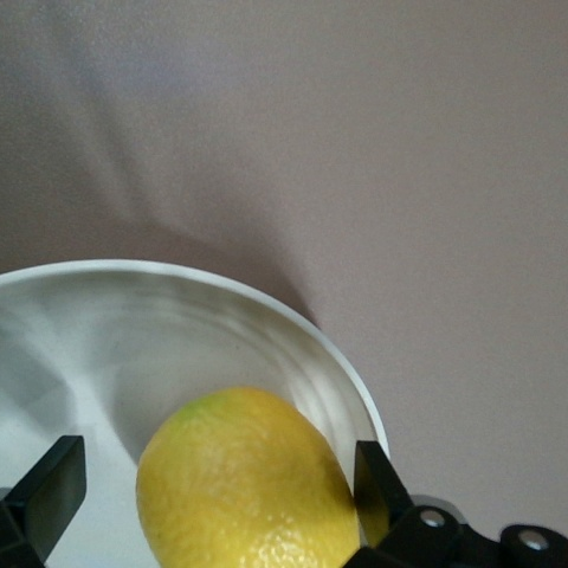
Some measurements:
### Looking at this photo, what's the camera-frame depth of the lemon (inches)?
4.8

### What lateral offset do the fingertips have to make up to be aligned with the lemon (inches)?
0.4 right

